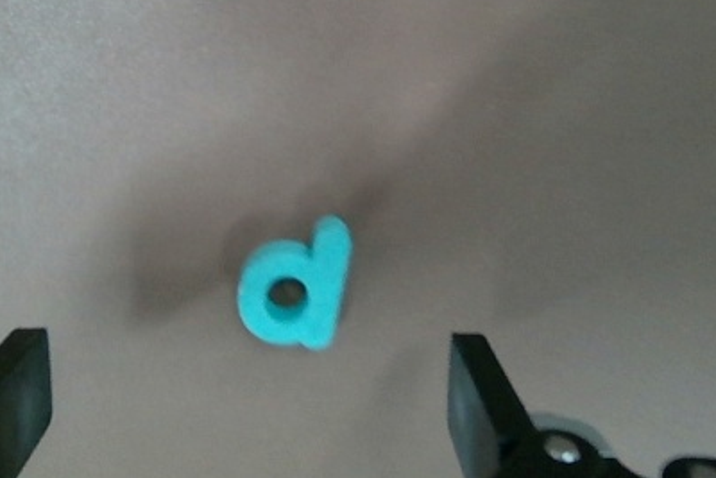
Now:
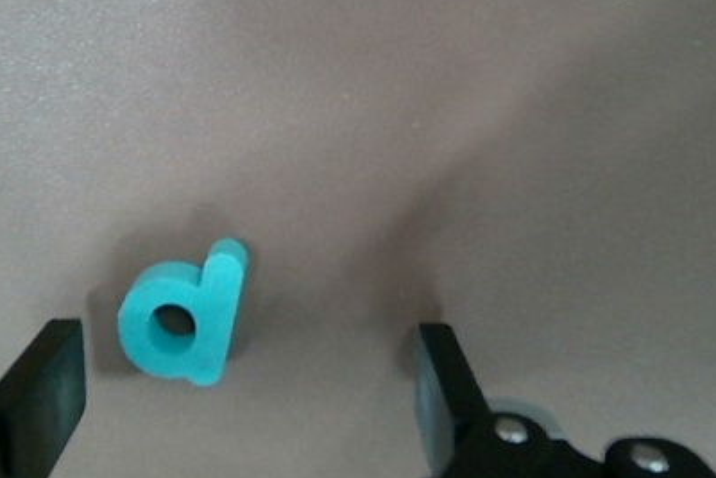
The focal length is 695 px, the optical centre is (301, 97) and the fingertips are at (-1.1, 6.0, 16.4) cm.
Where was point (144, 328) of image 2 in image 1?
[261, 300]
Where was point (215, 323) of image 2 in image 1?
[326, 291]
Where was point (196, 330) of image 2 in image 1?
[308, 299]
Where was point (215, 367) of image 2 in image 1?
[326, 332]
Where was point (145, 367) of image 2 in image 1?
[263, 336]
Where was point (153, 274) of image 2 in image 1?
[267, 251]
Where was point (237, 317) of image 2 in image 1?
[346, 285]
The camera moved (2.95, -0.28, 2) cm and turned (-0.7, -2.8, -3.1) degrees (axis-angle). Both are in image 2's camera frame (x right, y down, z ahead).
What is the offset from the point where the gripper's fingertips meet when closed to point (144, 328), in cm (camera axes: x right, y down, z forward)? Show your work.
Same point in image 1: (261, 300)
Lens distortion: small
Without the rotation = (261, 300) rotated by (0.7, 2.8, 3.1) degrees = (284, 289)
Disparity in x = 284 - 144 = 140 px
Pixels from centre = 284 - 301 = -17 px
Depth = (focal length × move right - pixels from centre × move ahead) / disparity = (695 × 2.95 - (-17) × 2) / 140 = (2050.25 - (-34)) / 140 = 2084.25 / 140 = 14.9 cm
Right of the camera = (x - centre x) × depth / focal length = (144 - 301) × 14.9 / 695 = -3.4 cm
Down from the camera = (y - centre y) × depth / focal length = (328 - 97) × 14.9 / 695 = 5.0 cm
Offset = (right, down, depth) - fingertips = (-3.4, 5.0, 14.9) - (-1.1, 6.0, 16.4) = (-2.3, -1.0, -1.5) cm
Between the fingers? maybe
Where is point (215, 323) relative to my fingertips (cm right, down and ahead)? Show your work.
Same point in image 1: (326, 291)
Lens distortion: small
Without the rotation = (326, 291) rotated by (0.7, 2.8, 3.1) degrees = (350, 284)
Disparity in x = 350 - 215 = 135 px
Pixels from centre = 350 - 301 = 49 px
Depth = (focal length × move right - pixels from centre × move ahead) / disparity = (695 × 2.95 - 49 × 2) / 135 = (2050.25 - 98) / 135 = 1952.25 / 135 = 14.5 cm
Right of the camera = (x - centre x) × depth / focal length = (215 - 301) × 14.5 / 695 = -1.8 cm
Down from the camera = (y - centre y) × depth / focal length = (323 - 97) × 14.5 / 695 = 4.7 cm
Offset = (right, down, depth) - fingertips = (-1.8, 4.7, 14.5) - (-1.1, 6.0, 16.4) = (-0.7, -1.3, -1.9) cm
Between the fingers? maybe
